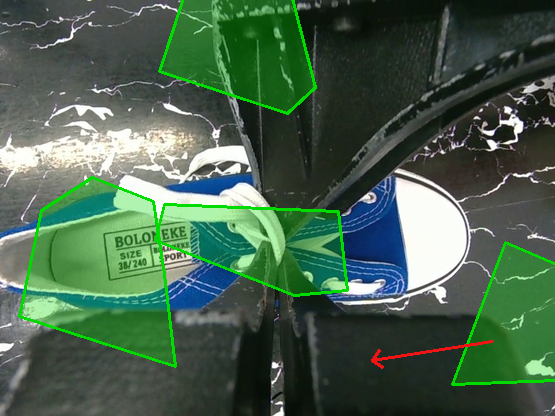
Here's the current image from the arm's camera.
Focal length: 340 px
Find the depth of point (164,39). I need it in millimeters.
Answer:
227 millimetres or so.
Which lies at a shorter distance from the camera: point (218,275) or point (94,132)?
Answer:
Point (218,275) is in front.
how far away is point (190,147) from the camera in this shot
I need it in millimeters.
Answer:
Estimated at 224 millimetres.
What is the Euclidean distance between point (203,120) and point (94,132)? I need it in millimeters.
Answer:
About 69 millimetres.
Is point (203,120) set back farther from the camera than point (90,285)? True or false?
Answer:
true
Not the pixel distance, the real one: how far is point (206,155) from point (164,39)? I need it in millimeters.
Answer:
Best guess: 85 millimetres.
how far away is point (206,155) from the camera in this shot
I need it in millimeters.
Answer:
The depth is 222 millimetres.
